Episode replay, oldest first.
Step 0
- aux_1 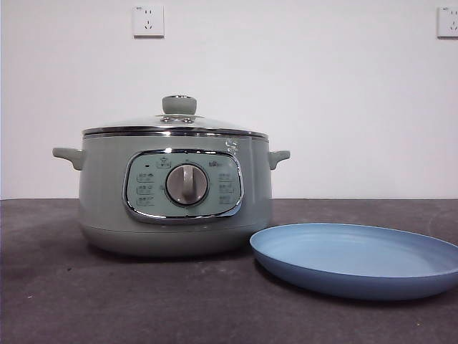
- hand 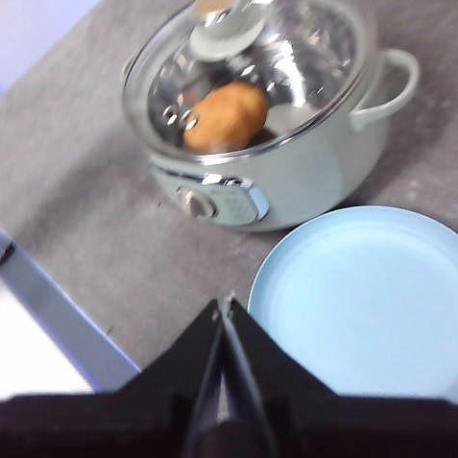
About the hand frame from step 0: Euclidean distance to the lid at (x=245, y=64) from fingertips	40.4 cm
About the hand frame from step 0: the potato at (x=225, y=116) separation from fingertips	31.3 cm
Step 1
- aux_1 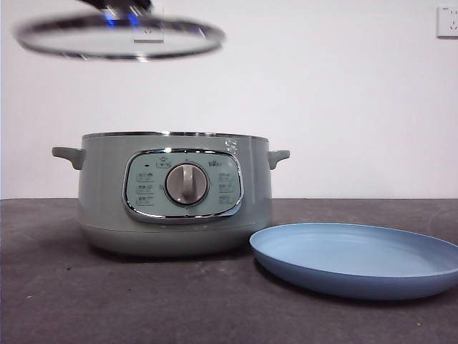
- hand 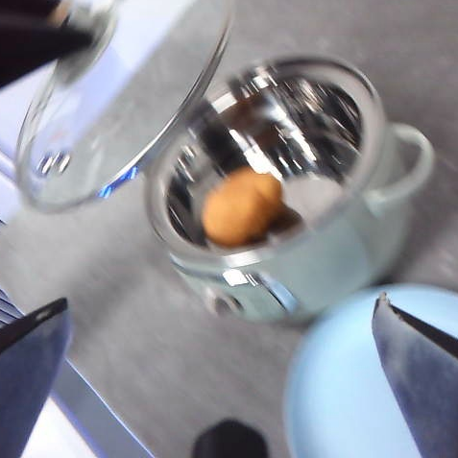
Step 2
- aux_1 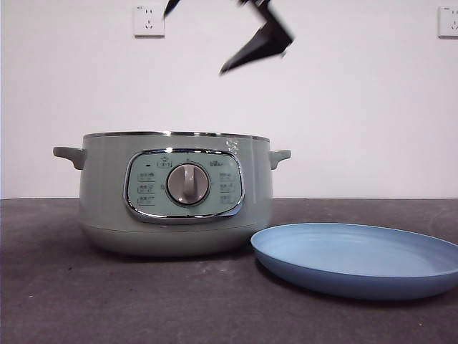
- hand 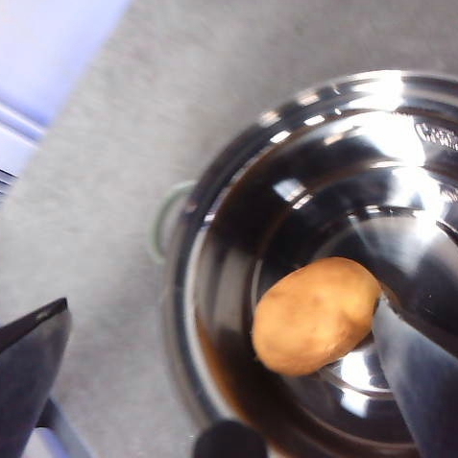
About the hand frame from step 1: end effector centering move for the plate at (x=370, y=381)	12.5 cm right; 18.5 cm down
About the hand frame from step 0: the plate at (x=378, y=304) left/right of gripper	right
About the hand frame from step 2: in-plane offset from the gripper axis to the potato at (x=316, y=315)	5.5 cm right; 7.0 cm down
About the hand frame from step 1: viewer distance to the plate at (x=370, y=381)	37.1 cm
